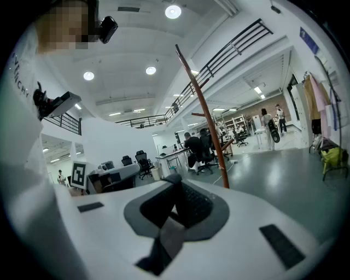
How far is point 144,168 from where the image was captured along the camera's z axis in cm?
341.2

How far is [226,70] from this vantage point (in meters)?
1.967

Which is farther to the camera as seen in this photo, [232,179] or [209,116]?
[232,179]

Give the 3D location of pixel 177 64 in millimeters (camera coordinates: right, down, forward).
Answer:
(44, -4340, 3840)

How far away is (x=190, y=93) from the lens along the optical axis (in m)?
4.311

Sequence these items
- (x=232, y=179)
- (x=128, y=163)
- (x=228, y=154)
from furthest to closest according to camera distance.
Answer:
(x=128, y=163)
(x=228, y=154)
(x=232, y=179)

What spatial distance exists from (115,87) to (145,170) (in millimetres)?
5783

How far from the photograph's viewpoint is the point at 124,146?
412.8 centimetres

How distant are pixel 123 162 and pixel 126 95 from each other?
5.216 metres

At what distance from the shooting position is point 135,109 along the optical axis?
756.0cm

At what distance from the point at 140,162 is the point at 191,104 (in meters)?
3.689

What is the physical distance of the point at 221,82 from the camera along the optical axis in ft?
7.663

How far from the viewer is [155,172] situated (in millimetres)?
2668

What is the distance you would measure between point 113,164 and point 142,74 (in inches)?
218.65

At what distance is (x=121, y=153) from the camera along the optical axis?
12.814ft

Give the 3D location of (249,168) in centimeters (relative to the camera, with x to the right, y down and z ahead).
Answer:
(175.3, 70.5, 154.4)

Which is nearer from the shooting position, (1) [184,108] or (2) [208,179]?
(2) [208,179]
